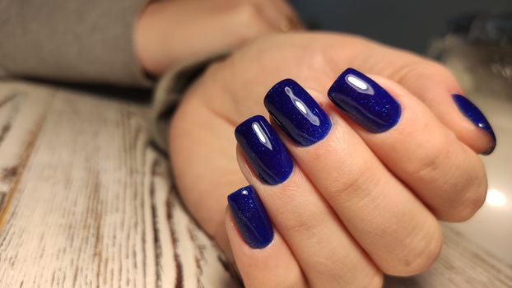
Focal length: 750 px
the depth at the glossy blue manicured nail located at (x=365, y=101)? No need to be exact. about 6 inches
